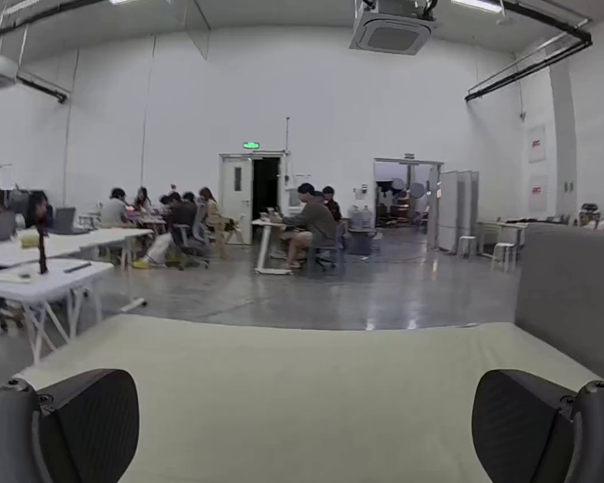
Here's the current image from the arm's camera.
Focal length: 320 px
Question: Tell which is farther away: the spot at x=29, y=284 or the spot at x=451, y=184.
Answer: the spot at x=451, y=184

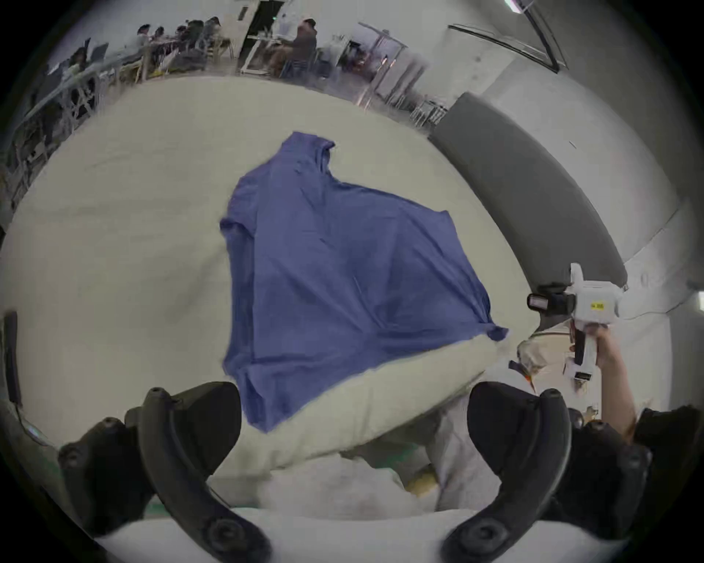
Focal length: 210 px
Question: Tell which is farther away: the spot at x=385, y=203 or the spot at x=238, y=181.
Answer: the spot at x=385, y=203

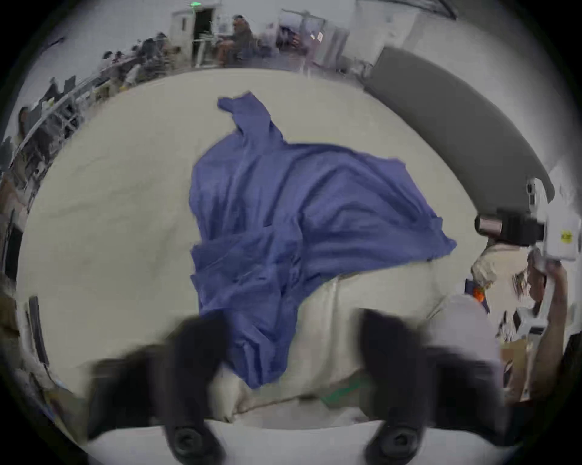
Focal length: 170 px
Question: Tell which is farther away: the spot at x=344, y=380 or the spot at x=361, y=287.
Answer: the spot at x=361, y=287

